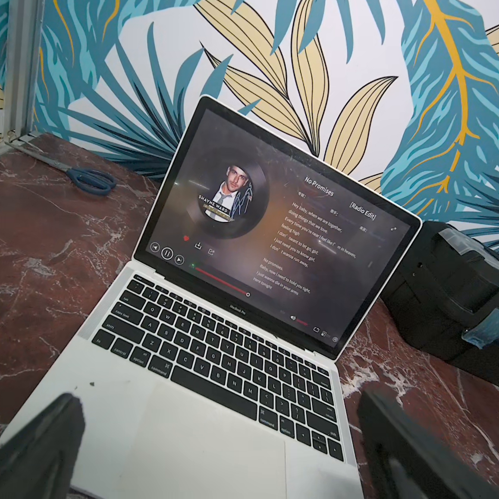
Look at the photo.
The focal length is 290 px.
> From the jaws, how far left or right is the slim silver-grey laptop at column 196, row 365? A rough figure will do.
Left: 1 inch.
> would 10 inches of forward travel leave the gripper short of the slim silver-grey laptop at column 196, row 365
No.
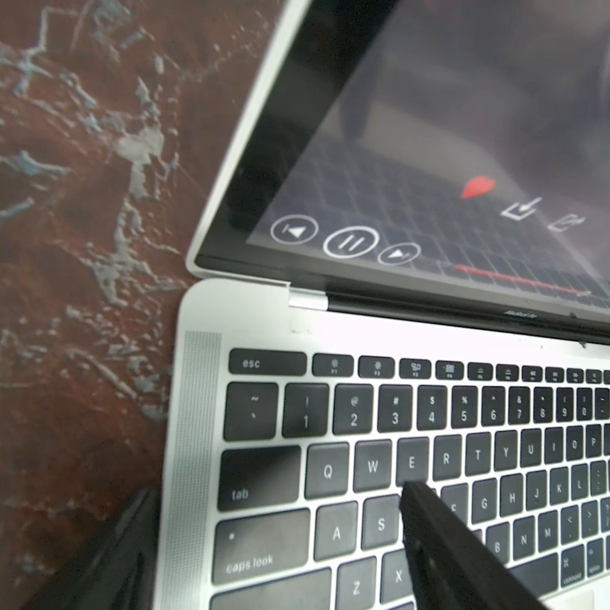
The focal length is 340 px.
> would 1 inch of forward travel leave the gripper short of the slim silver-grey laptop at column 387, row 371
Yes.
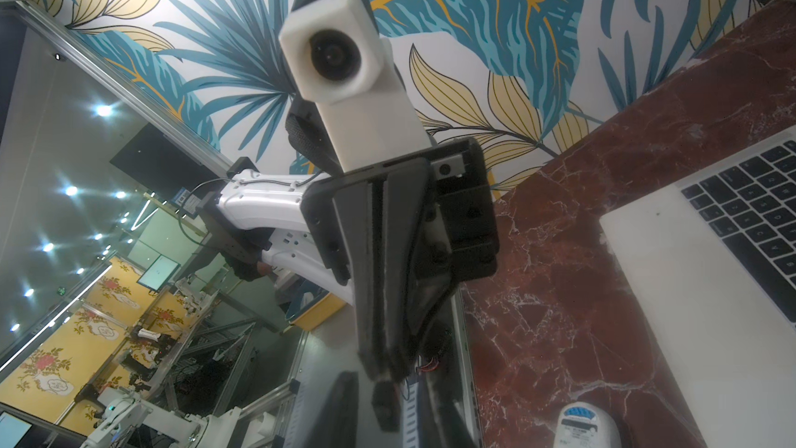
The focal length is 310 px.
> would 6.7 inches of forward travel leave the gripper short of the laptop at column 723, row 246
Yes.
